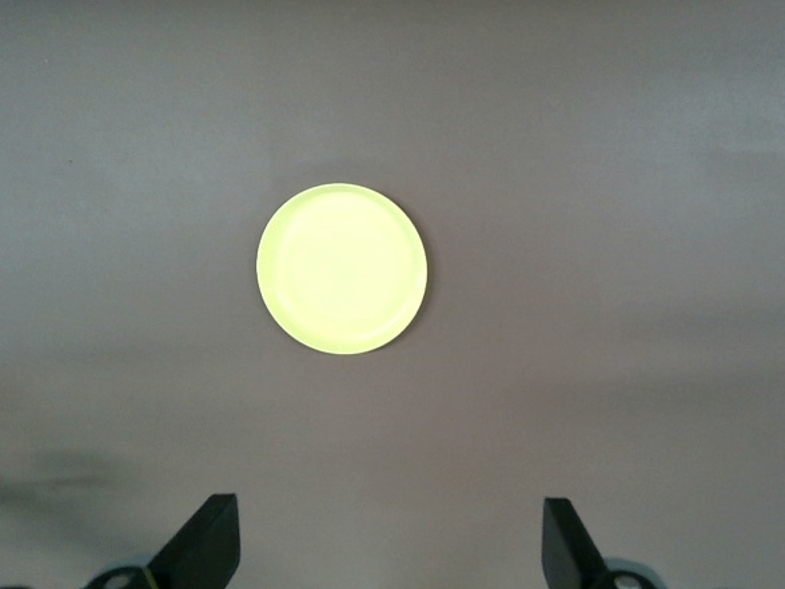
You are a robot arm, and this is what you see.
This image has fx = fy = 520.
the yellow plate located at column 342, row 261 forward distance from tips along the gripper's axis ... 0.42 m
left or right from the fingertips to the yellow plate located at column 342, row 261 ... left
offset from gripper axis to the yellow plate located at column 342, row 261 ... 0.08 m to the left, 0.08 m up
